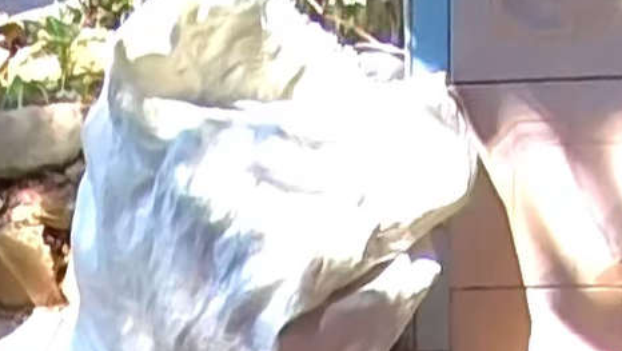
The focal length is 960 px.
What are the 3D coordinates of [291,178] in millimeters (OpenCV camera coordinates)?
(-24, 3, 1192)

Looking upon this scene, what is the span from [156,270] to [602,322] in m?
0.644

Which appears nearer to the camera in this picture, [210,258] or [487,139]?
[210,258]

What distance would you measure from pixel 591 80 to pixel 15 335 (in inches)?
46.65

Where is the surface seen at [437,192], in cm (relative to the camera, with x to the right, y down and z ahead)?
(15.8, 2.2, 121.4)

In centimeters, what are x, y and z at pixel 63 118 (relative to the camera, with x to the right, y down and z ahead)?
(-50.9, -11.8, 194.8)

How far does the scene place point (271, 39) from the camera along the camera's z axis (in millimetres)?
1444

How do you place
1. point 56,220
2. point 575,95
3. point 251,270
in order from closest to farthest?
point 251,270, point 575,95, point 56,220

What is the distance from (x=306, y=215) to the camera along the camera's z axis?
1.160 meters

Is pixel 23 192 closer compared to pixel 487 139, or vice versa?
pixel 487 139

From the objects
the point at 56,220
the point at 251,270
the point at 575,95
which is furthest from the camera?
the point at 56,220

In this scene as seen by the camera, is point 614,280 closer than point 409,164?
No

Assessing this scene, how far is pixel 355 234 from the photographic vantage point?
3.876 ft

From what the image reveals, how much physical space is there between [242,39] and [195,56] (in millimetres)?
74

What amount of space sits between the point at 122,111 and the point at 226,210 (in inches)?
7.83

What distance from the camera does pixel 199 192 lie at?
3.784 ft

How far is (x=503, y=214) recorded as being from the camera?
1.318 meters

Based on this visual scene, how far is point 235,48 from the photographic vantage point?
140.8 cm

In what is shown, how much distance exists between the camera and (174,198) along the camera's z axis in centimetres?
116.5

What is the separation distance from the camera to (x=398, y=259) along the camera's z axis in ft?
3.990

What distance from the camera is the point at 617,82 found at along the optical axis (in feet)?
4.225

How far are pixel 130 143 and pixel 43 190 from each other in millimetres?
800

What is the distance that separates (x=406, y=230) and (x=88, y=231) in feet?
1.340
